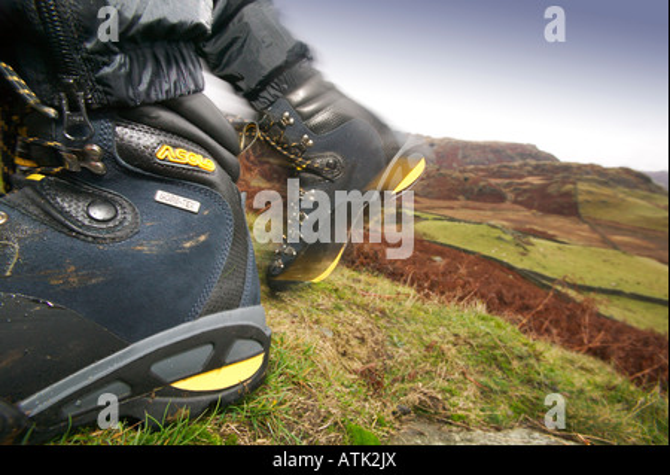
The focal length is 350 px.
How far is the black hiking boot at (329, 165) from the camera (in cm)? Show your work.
Edges: (400, 138), (267, 282)
Actual size ≈ 18.3 cm
Apparent size = sqrt((400 - 267)^2 + (282 - 138)^2) = 196 px
Distance from the camera = focal length * actual size / apparent size = 350 * 18.3 / 196 = 32.7 cm
